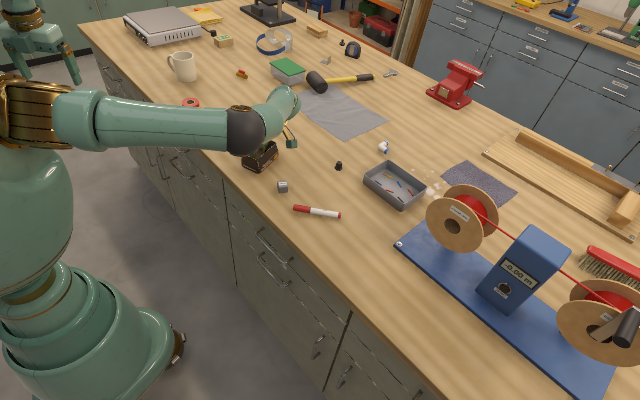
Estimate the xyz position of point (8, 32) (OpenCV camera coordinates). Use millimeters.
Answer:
(-676, -363, 769)

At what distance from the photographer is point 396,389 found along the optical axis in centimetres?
89.5

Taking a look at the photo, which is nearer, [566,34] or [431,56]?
[566,34]

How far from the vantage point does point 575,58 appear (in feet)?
7.853

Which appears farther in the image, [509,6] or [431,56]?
[431,56]

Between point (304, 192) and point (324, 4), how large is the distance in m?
4.041

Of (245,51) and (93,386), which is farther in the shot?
(245,51)

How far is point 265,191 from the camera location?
3.396 ft

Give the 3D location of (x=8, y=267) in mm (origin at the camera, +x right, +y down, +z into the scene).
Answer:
(-589, 128, 669)

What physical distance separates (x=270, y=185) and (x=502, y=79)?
253.1 centimetres

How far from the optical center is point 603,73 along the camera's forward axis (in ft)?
7.606

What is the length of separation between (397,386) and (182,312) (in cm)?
114.7

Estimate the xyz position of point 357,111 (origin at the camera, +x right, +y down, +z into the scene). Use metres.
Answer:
(0.146, -0.344, 1.377)

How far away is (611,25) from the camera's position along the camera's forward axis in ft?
8.120

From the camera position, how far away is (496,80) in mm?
2838

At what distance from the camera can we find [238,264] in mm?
1479

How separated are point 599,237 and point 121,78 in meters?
1.891

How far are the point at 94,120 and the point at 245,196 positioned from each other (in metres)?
0.489

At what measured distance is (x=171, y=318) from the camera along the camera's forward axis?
163.8cm

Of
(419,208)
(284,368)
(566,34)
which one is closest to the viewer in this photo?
(419,208)

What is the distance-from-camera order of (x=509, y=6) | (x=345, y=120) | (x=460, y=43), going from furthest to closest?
(x=460, y=43) > (x=509, y=6) > (x=345, y=120)

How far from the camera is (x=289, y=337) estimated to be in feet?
4.575

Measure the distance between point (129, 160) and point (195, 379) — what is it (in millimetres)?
1512
